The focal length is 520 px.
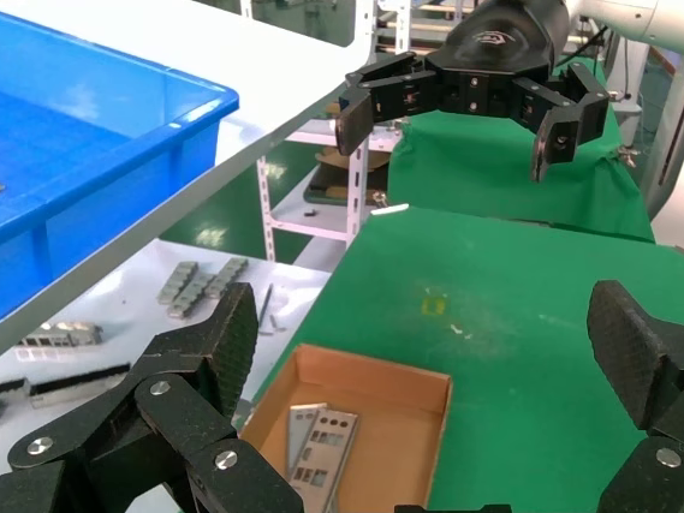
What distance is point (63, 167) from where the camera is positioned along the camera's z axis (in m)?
0.420

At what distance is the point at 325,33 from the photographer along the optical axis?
3.672m

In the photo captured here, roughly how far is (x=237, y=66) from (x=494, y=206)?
934 mm

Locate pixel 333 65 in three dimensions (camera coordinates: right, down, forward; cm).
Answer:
(-1.0, -26.9, 74.3)

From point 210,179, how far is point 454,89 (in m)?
0.221

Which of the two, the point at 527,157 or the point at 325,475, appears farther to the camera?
the point at 527,157

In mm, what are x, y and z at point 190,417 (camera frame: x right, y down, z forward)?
(-28, 30, 101)

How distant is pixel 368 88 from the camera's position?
0.981 feet

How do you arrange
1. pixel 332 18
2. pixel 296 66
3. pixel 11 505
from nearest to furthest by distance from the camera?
pixel 11 505, pixel 296 66, pixel 332 18

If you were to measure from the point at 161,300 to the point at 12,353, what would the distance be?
0.223 meters

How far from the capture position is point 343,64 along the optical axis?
0.747 metres

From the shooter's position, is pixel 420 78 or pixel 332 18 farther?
pixel 332 18

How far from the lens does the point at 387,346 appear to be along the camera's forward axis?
66.7 centimetres

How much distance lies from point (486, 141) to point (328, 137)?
49.0cm

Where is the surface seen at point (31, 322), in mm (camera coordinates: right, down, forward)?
(-172, 37, 304)

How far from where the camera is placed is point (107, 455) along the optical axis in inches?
3.92

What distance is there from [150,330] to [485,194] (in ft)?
3.099

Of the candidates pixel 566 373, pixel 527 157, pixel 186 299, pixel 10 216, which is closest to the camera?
pixel 10 216

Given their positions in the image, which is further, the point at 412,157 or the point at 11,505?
the point at 412,157

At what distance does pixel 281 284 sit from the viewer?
3.200ft

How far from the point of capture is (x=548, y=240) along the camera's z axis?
888 millimetres

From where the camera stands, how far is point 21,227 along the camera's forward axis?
272 millimetres

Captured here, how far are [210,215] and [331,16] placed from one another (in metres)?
2.359
